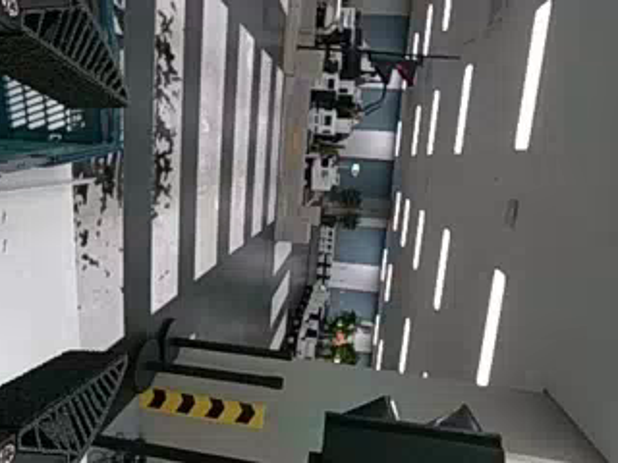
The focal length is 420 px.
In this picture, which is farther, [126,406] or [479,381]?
[479,381]

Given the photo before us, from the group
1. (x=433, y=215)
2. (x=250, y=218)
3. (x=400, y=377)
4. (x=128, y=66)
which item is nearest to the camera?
(x=128, y=66)

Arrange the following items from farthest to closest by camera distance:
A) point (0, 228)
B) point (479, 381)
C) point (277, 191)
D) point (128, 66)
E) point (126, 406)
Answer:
1. point (277, 191)
2. point (479, 381)
3. point (126, 406)
4. point (128, 66)
5. point (0, 228)

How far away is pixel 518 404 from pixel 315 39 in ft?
20.079

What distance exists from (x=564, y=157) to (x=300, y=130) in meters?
5.039

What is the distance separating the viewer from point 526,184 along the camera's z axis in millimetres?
3751

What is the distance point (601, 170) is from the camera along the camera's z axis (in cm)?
266.7

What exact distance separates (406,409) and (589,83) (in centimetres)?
249.3

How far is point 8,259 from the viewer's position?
533 mm

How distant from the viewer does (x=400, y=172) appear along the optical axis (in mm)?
12925

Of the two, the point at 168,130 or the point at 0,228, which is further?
the point at 168,130

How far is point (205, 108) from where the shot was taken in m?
3.221

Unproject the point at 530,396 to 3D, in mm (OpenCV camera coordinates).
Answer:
(1529, 1148, 2978)

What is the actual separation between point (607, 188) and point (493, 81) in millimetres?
2807

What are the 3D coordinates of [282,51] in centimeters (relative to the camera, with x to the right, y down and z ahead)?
(-37.9, -258.5, 594.7)

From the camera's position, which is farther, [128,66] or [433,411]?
[433,411]

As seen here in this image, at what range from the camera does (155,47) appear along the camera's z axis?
2.333 metres

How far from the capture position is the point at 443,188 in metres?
7.037

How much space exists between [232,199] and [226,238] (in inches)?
15.63

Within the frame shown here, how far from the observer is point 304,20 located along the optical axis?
6.794m

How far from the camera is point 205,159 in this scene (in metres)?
3.331

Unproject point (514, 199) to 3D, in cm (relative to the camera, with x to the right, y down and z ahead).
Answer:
(189.4, -29.5, 396.2)

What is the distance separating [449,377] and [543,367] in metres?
2.491
